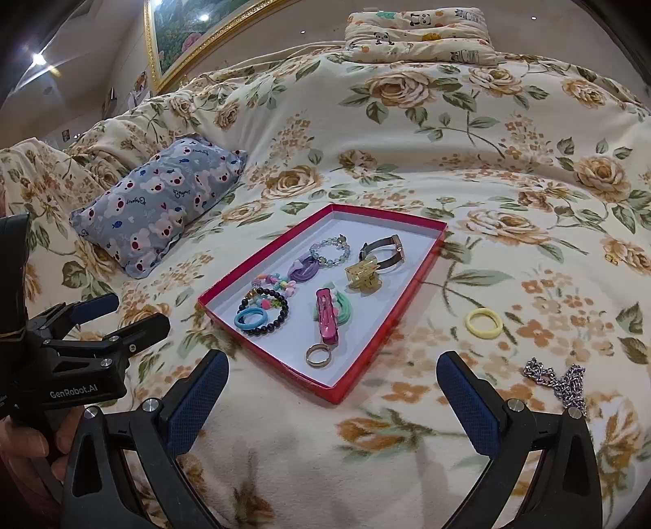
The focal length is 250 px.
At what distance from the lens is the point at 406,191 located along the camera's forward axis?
0.485m

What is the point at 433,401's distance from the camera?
0.506 feet

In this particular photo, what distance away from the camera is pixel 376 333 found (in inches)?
7.83

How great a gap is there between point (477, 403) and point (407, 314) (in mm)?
170

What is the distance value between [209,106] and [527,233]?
1.093 metres

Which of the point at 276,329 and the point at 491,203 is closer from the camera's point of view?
the point at 276,329

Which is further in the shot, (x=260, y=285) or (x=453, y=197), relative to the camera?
(x=453, y=197)

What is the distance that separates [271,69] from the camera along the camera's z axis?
68.1 centimetres

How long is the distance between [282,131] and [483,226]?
60.4cm

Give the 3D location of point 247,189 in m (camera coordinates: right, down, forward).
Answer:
(-0.260, -0.281, 0.718)

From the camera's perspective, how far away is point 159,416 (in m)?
0.061

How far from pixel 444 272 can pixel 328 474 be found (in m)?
0.252

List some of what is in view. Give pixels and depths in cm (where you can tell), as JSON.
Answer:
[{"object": "silver chain", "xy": [560, 381]}, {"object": "gold ring", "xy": [318, 355]}, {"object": "blue hair tie", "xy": [251, 318]}, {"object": "pink hair clip", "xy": [326, 313], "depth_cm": 24.0}, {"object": "yellow hair tie", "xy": [483, 322]}, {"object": "black bead bracelet", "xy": [281, 316]}]

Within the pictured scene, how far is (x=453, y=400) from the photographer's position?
90 mm

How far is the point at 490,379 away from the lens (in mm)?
153

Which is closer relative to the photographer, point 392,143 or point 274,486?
point 274,486

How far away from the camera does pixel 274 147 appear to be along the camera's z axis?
0.669 metres

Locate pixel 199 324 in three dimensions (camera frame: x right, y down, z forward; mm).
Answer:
(-182, 63, 313)
